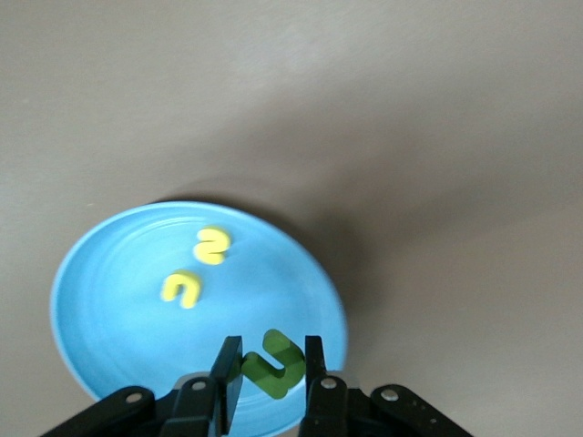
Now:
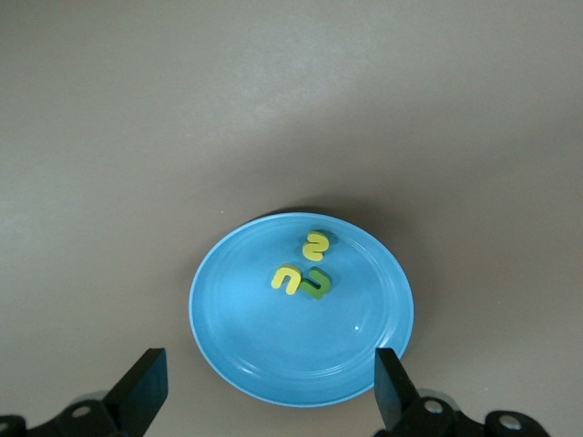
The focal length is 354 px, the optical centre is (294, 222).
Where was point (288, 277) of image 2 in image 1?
[182, 286]
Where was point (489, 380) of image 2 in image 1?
[452, 405]
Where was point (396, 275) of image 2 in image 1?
[317, 282]
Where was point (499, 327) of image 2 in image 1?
[462, 342]
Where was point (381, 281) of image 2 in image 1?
[302, 290]
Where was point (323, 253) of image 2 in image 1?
[222, 255]
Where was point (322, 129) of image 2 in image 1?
[205, 87]
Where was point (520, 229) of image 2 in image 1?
[484, 217]
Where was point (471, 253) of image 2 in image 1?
[420, 250]
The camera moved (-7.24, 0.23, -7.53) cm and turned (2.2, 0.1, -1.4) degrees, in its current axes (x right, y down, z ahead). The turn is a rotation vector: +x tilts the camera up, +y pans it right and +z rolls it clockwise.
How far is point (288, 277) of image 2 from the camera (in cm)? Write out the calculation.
Match in image 1: (182, 286)
Lens distortion: small
Without the rotation = (182, 286) rotated by (-2.2, -0.1, 1.4) degrees = (179, 297)
Disparity in x = 179 - 288 = -109 px
Pixels from centre = 179 - 294 = -115 px
Depth = (focal length · move right - pixels from centre · move ahead) / disparity = (354 · (-7.24) - (-115) · (-7.53)) / (-109) = (-2562.96 - 865.95) / (-109) = -3428.91 / (-109) = 31.5 cm
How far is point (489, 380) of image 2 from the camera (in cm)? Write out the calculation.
Match in image 1: (452, 405)
Lens distortion: small
Without the rotation = (452, 405) rotated by (-2.2, -0.1, 1.4) degrees = (450, 426)
Disparity in y = 426 - 380 = 46 px
Pixels from centre = 426 - 222 = 204 px
Depth = (focal length · move down - pixels from centre · move ahead) / disparity = (354 · 0.23 - 204 · (-7.53)) / 46 = (81.42 - (-1536.12)) / 46 = 1617.54 / 46 = 35.2 cm
